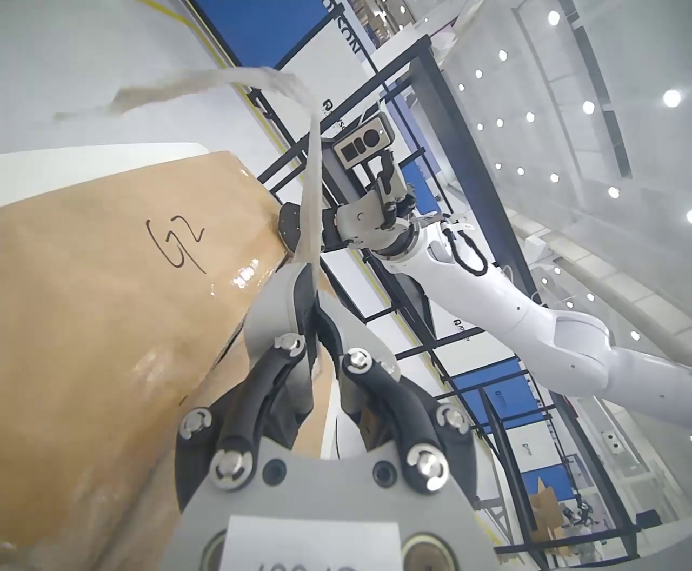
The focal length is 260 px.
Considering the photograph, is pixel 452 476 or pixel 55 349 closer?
pixel 452 476

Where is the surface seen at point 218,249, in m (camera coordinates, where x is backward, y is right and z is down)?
(-0.195, -0.085, -0.031)

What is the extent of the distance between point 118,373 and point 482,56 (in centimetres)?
608.6

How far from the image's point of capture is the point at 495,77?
402.3 cm

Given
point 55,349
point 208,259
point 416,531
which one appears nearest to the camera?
point 416,531

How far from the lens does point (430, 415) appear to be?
0.237 ft

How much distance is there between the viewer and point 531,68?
3.32m

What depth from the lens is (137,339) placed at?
12.1 centimetres

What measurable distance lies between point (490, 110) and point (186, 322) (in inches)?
245.49

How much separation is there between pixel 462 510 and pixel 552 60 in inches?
204.20

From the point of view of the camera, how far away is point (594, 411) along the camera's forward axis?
398.1 cm

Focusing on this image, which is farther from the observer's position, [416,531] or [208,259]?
[208,259]

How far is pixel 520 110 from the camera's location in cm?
398.3

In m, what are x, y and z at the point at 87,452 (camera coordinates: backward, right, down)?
(-0.087, -0.090, 0.060)

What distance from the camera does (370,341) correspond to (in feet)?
0.33

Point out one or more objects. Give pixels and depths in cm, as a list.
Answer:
- brown cardboard box (108, 281): 12.0 cm

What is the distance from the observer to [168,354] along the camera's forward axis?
0.430ft

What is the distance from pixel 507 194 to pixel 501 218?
227.22 inches
